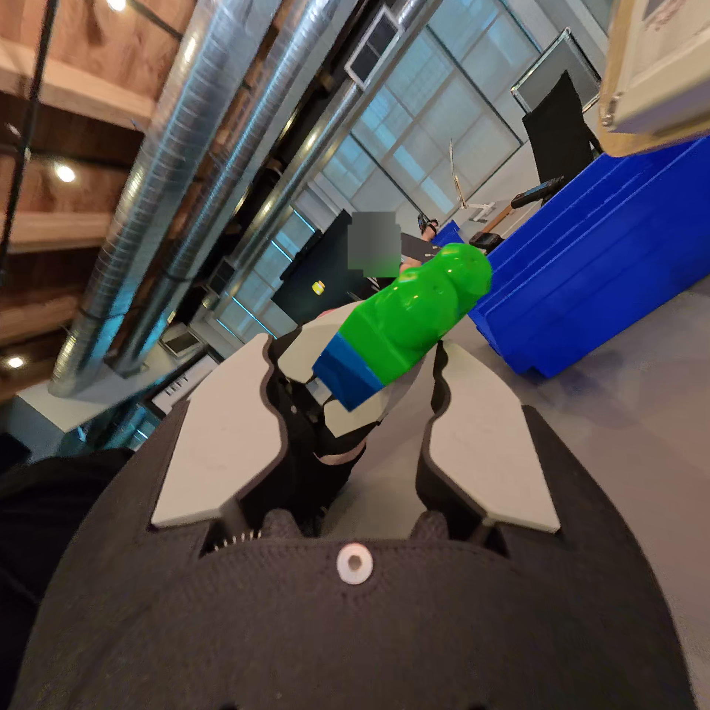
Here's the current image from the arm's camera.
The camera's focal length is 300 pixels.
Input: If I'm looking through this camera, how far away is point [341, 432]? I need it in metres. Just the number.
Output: 0.214
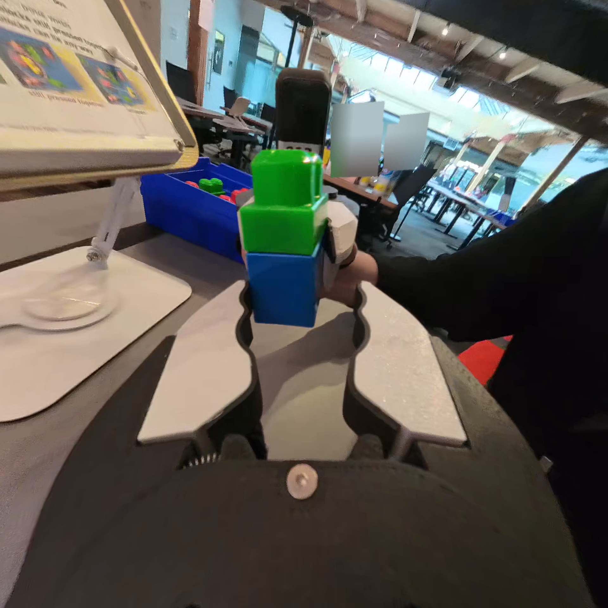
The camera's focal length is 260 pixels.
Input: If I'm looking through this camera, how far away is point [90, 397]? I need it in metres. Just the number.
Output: 0.215
